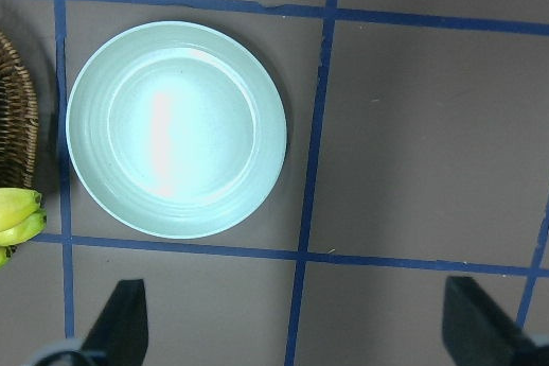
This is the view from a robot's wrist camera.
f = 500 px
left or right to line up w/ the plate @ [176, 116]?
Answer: Left.
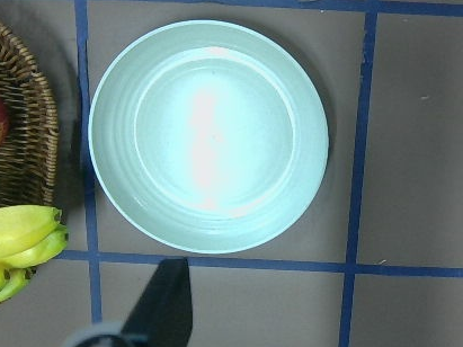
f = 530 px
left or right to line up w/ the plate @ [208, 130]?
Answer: Left.
